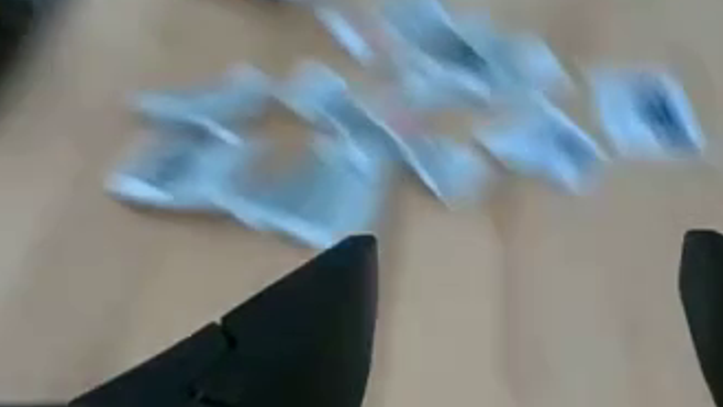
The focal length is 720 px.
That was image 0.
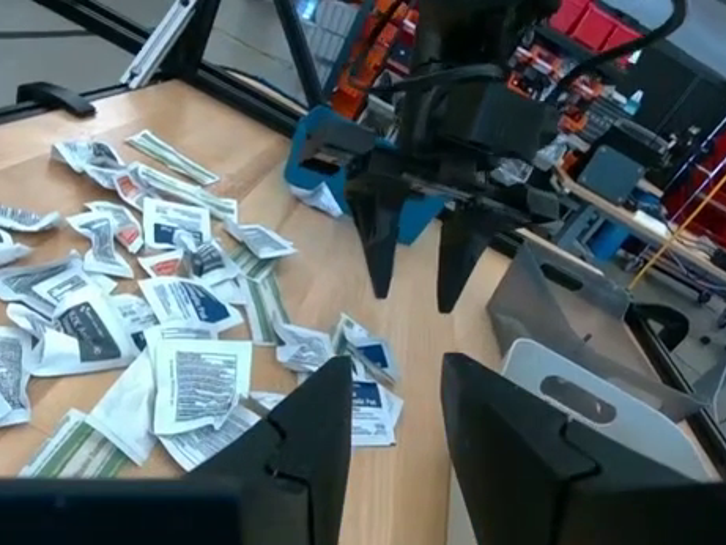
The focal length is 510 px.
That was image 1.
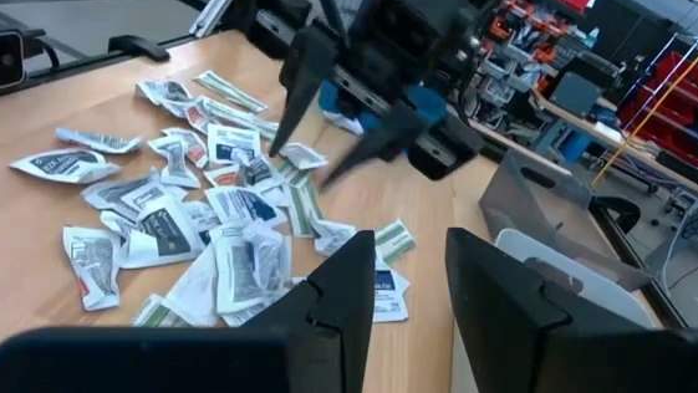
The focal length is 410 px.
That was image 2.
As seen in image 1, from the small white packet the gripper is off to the right.
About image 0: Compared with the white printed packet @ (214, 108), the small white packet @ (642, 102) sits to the right in the photo.
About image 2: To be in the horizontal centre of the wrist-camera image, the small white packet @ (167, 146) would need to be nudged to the right.
